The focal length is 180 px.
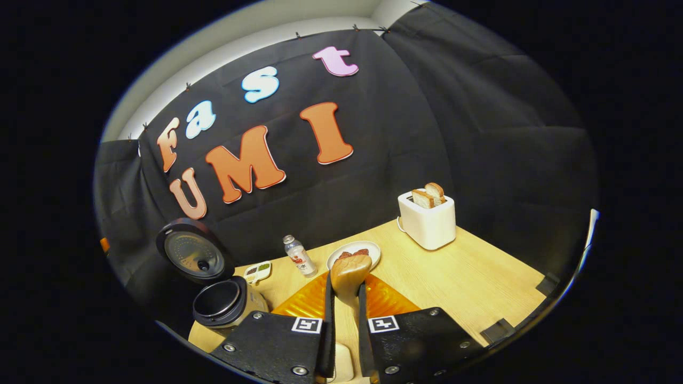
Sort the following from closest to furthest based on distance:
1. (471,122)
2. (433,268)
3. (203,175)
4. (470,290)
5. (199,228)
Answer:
(470,290)
(199,228)
(433,268)
(471,122)
(203,175)

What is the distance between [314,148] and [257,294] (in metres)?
0.634

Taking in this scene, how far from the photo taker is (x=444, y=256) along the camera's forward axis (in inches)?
15.77

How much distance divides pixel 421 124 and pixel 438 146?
0.154 metres

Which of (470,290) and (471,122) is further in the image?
(471,122)

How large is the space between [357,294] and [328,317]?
45 millimetres

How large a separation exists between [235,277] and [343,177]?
59.4 cm

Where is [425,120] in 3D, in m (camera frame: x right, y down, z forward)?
(0.408, -0.421, 0.701)

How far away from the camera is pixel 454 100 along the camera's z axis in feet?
1.836

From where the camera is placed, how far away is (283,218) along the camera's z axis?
0.733m

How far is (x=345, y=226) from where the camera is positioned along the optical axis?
767 millimetres

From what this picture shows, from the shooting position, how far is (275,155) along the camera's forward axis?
2.167ft

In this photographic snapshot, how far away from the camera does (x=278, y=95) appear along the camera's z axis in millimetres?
595

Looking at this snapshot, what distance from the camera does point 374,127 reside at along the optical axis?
0.684m

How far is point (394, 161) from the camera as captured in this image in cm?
72.6

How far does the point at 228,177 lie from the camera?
66.0 cm

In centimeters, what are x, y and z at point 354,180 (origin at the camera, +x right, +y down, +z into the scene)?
(4.8, -7.2, 72.1)

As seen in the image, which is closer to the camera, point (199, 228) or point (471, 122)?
point (199, 228)

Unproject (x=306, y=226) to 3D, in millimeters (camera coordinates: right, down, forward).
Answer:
(-169, 159, 750)

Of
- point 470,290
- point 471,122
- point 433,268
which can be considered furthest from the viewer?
point 471,122

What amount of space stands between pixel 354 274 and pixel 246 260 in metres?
0.925

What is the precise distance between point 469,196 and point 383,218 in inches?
18.94

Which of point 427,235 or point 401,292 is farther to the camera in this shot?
point 427,235
